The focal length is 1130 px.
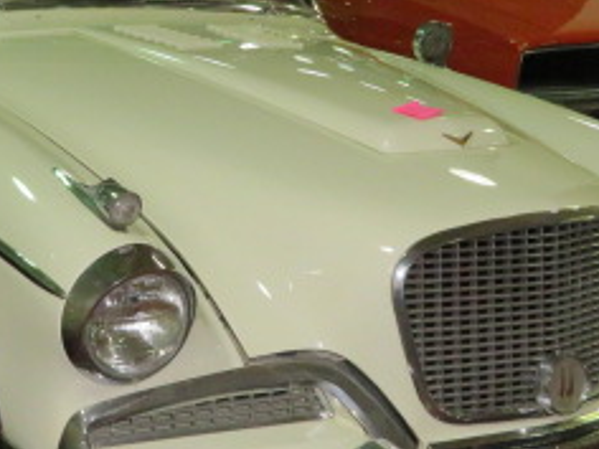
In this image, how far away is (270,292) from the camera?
6.72 ft

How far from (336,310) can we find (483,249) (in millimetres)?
313

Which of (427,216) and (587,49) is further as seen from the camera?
(587,49)

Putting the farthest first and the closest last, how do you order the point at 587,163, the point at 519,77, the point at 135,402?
the point at 519,77, the point at 587,163, the point at 135,402

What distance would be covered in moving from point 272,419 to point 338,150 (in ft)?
2.02

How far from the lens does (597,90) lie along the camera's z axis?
4.93 m

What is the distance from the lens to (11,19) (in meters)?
3.11

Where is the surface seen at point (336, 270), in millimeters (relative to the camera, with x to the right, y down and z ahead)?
(66, 83, 2065)

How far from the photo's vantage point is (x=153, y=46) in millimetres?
2967

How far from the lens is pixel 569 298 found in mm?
2267

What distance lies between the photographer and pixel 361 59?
3.17m

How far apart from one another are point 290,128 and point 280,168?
0.22 meters

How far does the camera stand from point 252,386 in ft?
6.56

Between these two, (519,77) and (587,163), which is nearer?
(587,163)

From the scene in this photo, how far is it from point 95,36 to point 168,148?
2.81ft

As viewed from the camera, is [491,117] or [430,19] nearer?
[491,117]

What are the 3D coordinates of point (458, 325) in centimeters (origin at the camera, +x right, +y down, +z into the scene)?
(29, 19, 213)

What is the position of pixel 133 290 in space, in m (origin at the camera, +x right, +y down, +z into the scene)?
(-0.28, 0.11, 1.91)

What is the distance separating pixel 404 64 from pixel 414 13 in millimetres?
1695

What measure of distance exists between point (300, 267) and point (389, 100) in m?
0.73

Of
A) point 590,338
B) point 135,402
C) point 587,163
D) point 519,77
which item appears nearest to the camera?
point 135,402

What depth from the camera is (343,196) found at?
217 centimetres

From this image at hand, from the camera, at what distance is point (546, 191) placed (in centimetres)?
227
